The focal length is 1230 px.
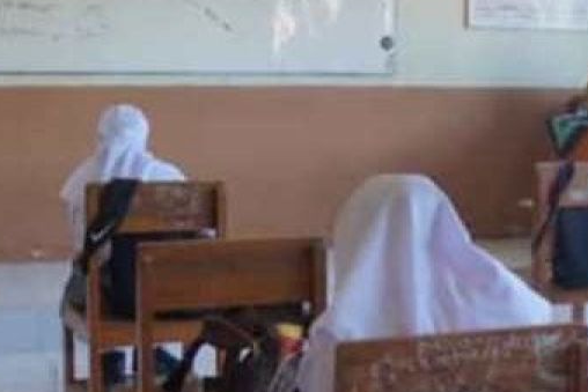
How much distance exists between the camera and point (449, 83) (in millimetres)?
6710

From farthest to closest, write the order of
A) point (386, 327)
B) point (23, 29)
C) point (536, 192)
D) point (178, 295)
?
point (23, 29) → point (536, 192) → point (178, 295) → point (386, 327)

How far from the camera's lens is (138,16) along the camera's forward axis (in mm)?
5995

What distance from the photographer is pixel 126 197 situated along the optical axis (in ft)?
11.7

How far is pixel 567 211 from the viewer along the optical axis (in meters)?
4.44

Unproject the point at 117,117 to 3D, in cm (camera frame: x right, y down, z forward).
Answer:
(-58, -26, 401)

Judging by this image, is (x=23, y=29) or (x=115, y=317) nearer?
(x=115, y=317)

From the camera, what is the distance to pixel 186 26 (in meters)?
6.10

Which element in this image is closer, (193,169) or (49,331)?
(49,331)

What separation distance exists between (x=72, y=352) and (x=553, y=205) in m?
1.75

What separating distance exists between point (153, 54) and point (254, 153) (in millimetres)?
731

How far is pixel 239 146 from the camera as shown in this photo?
6.28 meters

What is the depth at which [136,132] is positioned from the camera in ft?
13.2

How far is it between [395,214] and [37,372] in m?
3.06

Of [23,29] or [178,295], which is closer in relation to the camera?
[178,295]

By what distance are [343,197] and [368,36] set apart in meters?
0.85

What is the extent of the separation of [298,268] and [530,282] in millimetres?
2199

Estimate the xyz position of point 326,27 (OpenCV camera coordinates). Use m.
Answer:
(0.17, -0.87, 6.41)

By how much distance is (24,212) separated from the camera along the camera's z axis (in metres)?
5.91

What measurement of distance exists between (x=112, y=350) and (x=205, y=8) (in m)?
2.62

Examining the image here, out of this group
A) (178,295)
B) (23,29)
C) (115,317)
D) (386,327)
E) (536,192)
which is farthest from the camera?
(23,29)

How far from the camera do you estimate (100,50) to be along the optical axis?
5.95 m

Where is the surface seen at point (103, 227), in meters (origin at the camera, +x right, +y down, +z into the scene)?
(-0.56, 0.09, 3.58)
